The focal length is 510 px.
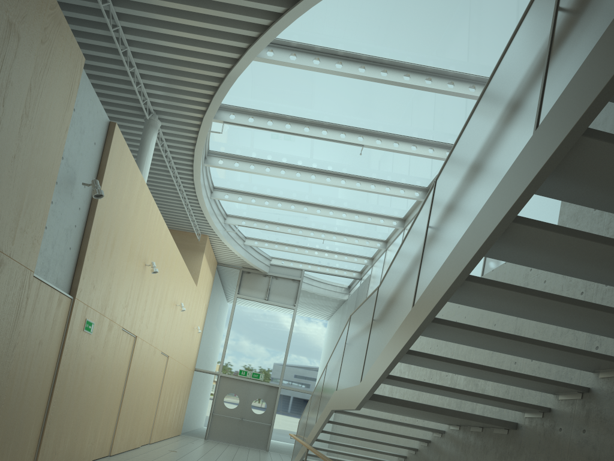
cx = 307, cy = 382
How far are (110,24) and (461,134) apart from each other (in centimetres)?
457

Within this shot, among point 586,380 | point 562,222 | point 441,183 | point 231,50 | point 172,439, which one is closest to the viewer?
point 441,183

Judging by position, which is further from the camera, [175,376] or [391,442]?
[175,376]

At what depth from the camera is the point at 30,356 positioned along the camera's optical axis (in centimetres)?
492

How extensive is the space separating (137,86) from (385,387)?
673 centimetres

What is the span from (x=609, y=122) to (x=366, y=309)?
8.87 ft

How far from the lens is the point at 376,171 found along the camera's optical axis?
972cm

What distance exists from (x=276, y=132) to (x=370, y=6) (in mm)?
2805

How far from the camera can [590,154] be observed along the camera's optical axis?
6.70 feet

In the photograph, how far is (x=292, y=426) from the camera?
16512mm

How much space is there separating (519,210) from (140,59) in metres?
6.10

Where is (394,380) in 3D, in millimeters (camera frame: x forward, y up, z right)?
(4299, 24, 741)

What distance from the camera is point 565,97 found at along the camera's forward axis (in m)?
1.96

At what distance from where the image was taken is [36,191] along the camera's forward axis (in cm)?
436

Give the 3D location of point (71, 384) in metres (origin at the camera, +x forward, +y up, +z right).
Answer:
(6.05, -0.02, -2.80)

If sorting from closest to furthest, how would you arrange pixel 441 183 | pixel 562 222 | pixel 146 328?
pixel 441 183, pixel 562 222, pixel 146 328

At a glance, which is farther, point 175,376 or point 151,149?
point 175,376

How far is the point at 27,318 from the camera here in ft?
15.5

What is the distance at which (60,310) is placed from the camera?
539cm

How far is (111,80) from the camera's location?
6.99m

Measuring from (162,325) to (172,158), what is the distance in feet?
10.3

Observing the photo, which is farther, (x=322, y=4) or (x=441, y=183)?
(x=322, y=4)

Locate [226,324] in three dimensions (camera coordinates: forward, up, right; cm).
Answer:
(1648, 190, -261)
